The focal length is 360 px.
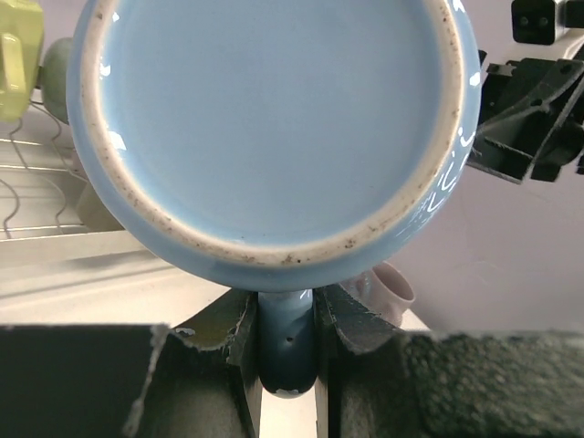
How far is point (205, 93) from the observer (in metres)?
0.08

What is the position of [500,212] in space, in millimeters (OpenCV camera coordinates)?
(378, -19, 645)

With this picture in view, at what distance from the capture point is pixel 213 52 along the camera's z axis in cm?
8.4

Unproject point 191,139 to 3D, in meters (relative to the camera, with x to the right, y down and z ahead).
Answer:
(-0.024, -0.020, 0.084)

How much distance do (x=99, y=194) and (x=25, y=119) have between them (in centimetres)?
48.1

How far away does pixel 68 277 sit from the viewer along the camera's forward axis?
1.073 feet

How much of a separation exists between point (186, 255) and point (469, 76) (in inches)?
3.06

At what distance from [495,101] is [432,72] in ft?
1.01

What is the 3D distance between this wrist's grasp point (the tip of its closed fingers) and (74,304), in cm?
25.5

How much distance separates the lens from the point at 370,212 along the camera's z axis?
80 mm

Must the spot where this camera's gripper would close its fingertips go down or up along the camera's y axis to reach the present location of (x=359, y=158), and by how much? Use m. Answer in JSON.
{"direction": "up", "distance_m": 0.033}

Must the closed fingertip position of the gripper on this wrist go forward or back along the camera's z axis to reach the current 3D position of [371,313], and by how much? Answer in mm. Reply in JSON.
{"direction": "back", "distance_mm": 60}

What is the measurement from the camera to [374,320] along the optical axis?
0.08 metres

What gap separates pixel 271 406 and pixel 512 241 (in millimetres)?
529

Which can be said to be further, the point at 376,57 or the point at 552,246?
the point at 552,246

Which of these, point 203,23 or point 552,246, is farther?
point 552,246

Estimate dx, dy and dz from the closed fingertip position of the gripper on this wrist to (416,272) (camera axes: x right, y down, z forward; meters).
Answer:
(0.254, 0.084, 0.581)

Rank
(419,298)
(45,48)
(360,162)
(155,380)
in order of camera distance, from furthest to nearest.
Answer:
1. (419,298)
2. (45,48)
3. (360,162)
4. (155,380)

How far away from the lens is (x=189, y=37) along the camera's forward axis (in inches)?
3.33

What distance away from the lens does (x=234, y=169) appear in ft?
0.27

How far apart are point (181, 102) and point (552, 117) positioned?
1.029 feet

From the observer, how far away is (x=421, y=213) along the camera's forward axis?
81 millimetres

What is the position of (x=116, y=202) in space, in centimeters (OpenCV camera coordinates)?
(-4.1, -0.5, 8.3)

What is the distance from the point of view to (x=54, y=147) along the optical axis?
1.462 ft

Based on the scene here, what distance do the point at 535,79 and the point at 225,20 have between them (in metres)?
0.31

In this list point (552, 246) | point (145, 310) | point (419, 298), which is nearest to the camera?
point (145, 310)

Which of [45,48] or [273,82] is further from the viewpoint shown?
[45,48]
